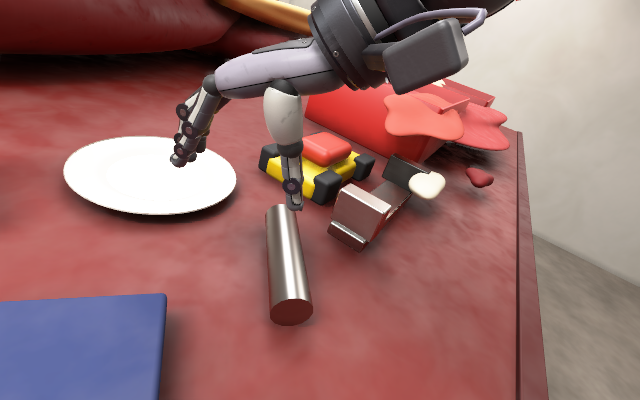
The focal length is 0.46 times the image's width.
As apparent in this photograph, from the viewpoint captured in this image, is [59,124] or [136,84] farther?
[136,84]

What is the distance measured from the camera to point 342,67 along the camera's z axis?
0.573ft

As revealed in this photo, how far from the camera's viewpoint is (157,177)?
37.1 cm

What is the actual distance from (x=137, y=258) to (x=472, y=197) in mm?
605

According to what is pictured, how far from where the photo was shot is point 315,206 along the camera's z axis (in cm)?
43.0

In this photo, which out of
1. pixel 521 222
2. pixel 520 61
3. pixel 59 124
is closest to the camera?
pixel 59 124

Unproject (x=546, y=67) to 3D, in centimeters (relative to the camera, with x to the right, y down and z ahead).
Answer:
(174.0, -101.8, 236.2)

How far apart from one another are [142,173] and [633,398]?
226.0 cm

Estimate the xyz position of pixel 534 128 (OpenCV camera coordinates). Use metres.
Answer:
(1.757, -0.586, 2.519)

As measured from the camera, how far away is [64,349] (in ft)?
0.567

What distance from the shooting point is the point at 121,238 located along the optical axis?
0.285 metres

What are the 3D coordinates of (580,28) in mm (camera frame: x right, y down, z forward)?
(1865, -1228, 2201)

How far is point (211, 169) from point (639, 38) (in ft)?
9.914

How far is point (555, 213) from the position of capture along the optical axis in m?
2.626

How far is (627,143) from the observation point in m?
2.261

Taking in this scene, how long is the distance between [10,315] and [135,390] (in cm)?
8.9

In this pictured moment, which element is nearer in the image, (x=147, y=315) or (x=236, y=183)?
(x=147, y=315)

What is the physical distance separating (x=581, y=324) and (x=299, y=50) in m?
2.438

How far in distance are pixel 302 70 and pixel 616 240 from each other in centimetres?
333.4

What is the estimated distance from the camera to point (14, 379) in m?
0.156

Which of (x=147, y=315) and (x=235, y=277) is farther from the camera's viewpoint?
(x=235, y=277)

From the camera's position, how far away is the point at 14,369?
159 millimetres

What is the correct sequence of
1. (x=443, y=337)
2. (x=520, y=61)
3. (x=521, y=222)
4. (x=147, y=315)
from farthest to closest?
(x=520, y=61)
(x=521, y=222)
(x=443, y=337)
(x=147, y=315)
